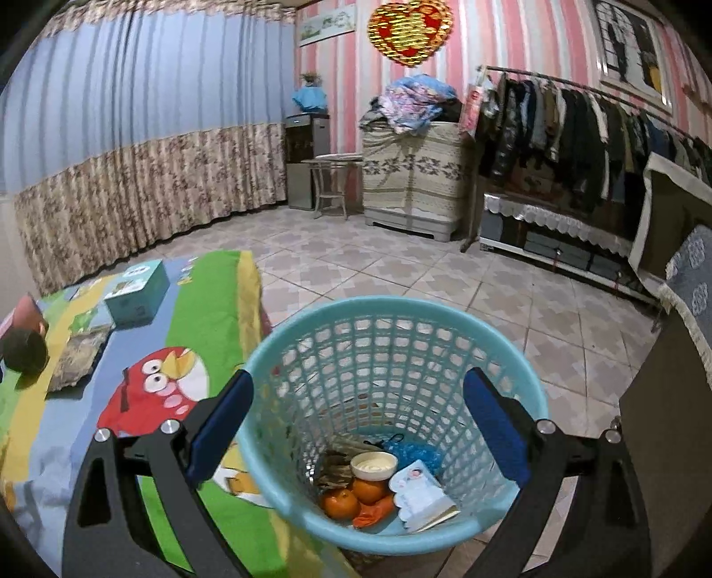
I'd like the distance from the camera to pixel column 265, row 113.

2.34 m

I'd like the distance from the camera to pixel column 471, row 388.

0.10 m

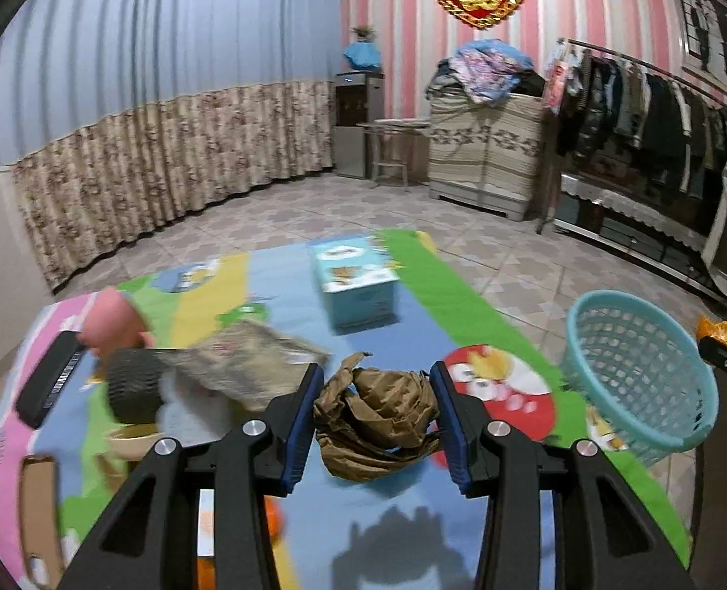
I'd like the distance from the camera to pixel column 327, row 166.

2.88 m

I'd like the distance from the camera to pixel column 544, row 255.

1.47 m

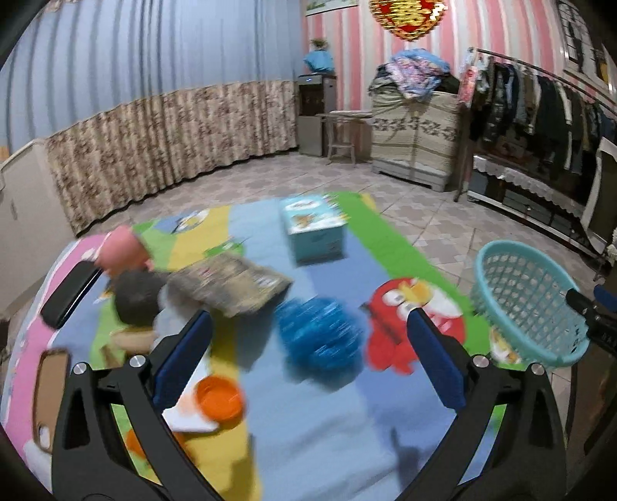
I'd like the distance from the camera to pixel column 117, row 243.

0.25 m

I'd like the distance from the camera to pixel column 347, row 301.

0.26 m

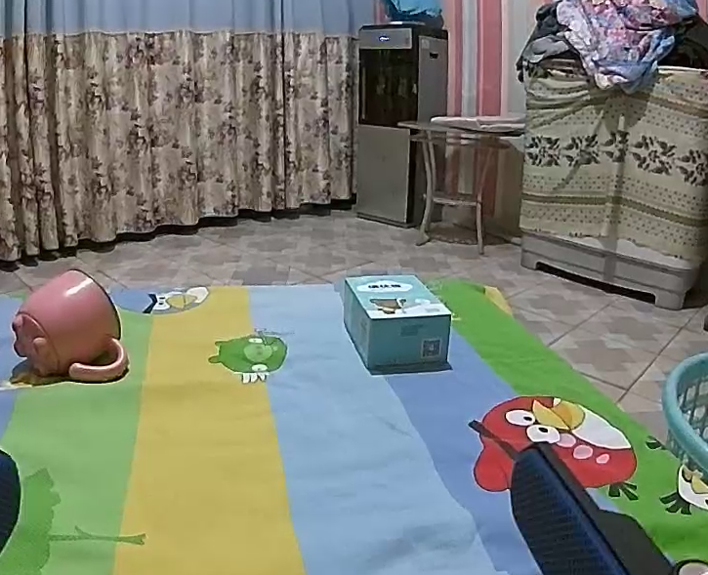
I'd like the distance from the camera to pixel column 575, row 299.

2.14 m

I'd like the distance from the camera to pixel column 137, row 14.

2.34 m

